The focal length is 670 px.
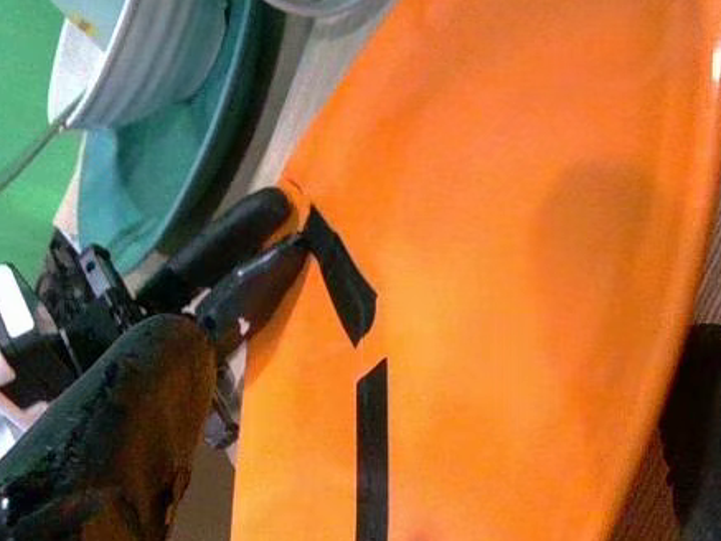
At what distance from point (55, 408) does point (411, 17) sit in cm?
14.7

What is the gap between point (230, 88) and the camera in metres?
0.294

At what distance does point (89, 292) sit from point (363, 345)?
0.472ft

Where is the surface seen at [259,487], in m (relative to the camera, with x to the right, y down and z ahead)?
(-0.032, 0.070, 0.215)

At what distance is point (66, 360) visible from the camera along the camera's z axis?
0.242 metres

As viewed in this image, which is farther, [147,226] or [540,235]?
[147,226]

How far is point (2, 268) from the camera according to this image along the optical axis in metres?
0.238

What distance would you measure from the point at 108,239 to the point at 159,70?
11.8 cm

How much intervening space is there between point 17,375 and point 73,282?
2.73 inches

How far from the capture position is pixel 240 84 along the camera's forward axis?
0.305 meters

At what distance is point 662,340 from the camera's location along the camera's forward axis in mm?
75

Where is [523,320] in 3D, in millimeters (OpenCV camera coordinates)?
(26, 8, 105)

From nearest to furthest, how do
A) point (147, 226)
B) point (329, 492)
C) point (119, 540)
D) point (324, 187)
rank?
point (119, 540) → point (329, 492) → point (324, 187) → point (147, 226)

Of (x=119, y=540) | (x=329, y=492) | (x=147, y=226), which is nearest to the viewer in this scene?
(x=119, y=540)

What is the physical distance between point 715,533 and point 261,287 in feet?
0.666

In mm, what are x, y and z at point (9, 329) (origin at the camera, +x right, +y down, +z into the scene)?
(-117, 20, 223)

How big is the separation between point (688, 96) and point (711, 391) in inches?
1.33

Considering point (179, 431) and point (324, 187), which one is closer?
point (179, 431)

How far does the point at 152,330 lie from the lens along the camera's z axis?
87 mm

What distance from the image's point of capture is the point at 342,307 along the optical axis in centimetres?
20.7

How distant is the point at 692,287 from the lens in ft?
0.242

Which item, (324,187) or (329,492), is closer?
(329,492)

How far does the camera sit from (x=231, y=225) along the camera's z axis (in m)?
0.271
